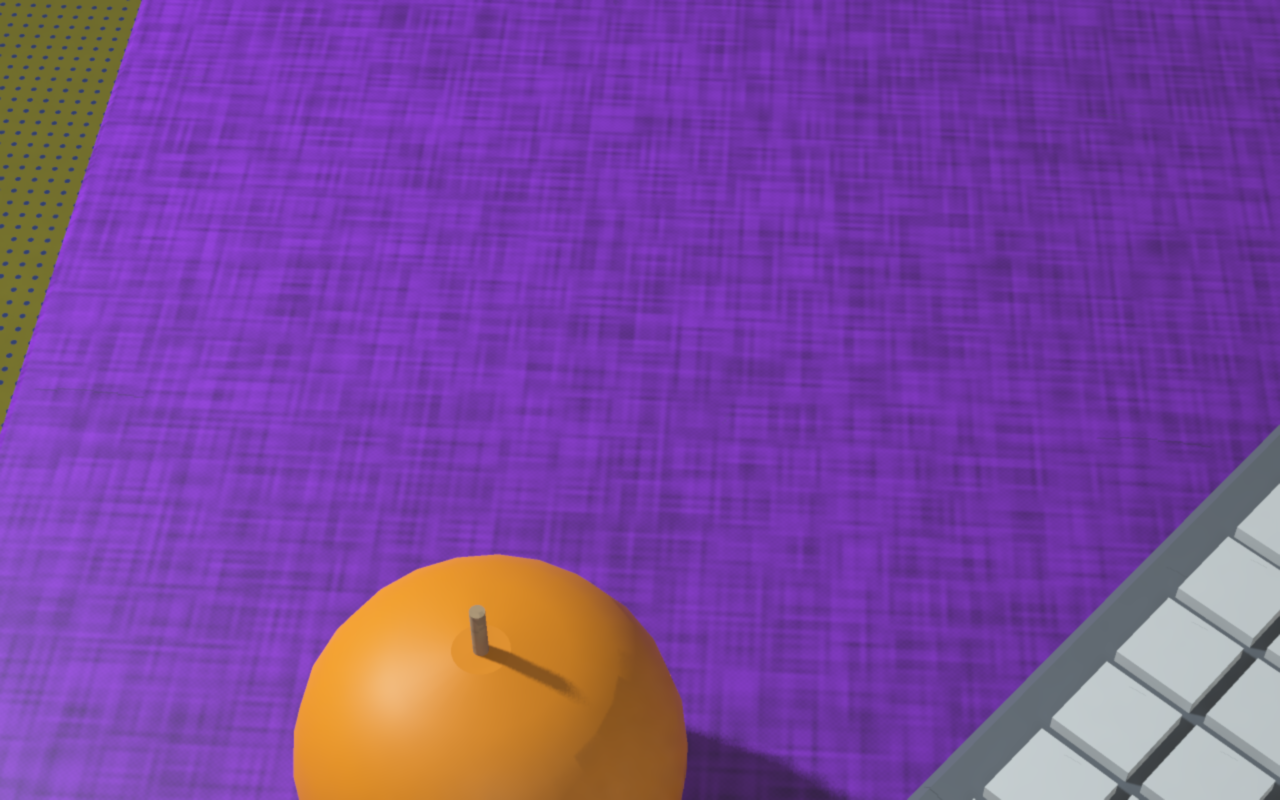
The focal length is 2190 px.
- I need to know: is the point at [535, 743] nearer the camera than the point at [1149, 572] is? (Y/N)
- Y.
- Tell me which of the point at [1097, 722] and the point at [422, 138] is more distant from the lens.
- The point at [422, 138].
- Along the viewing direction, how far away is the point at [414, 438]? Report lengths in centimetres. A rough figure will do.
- About 44 cm.
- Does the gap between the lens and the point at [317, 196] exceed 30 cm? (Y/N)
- Y.
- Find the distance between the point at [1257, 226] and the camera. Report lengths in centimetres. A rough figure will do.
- About 48 cm.
